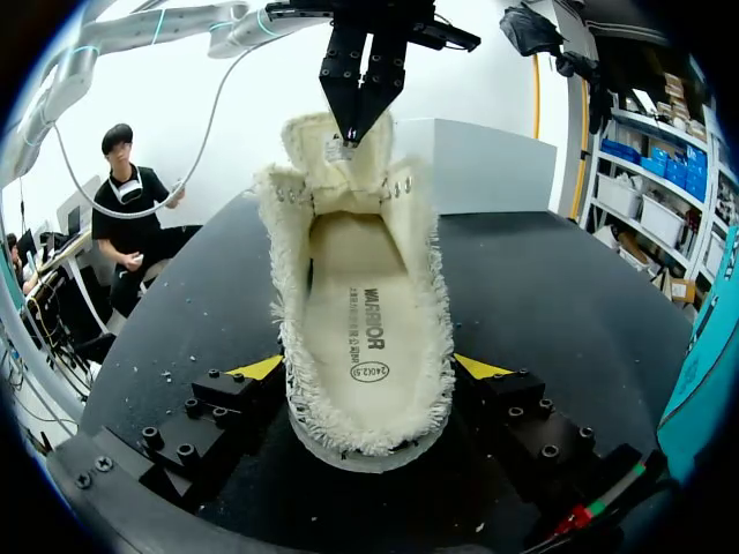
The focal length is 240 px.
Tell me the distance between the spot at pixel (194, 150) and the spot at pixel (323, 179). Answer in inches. 64.8
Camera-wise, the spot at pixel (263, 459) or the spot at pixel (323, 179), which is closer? spot at pixel (263, 459)
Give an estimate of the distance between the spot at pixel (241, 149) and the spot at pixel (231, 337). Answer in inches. 60.7
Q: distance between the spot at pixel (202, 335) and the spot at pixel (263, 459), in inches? 4.2
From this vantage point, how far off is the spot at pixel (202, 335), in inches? 5.7
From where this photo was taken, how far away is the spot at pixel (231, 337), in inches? 5.7
